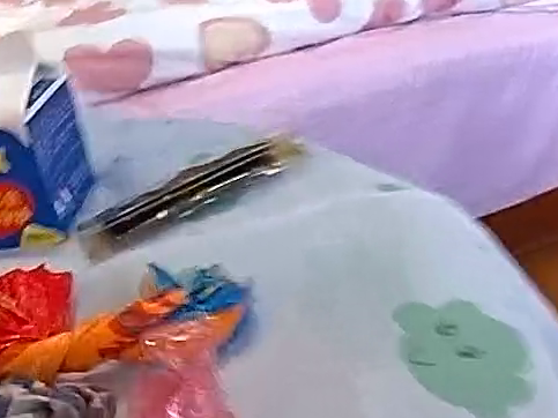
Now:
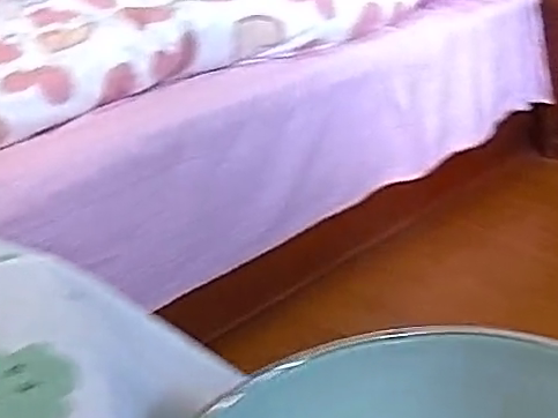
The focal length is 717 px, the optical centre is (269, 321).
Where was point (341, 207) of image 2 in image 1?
out of view
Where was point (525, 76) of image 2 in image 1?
out of view
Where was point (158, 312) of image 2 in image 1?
hidden
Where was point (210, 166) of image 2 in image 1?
[472, 110]
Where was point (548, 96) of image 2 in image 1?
out of view
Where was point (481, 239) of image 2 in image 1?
out of view
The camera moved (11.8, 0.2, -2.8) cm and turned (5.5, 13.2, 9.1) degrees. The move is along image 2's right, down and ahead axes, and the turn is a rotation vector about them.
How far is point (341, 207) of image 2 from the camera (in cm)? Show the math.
In image 1: out of view, so can't triangulate
Estimated depth ≈ 143.2 cm
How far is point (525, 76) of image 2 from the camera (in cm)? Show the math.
In image 1: out of view, so can't triangulate
Estimated depth ≈ 169.1 cm
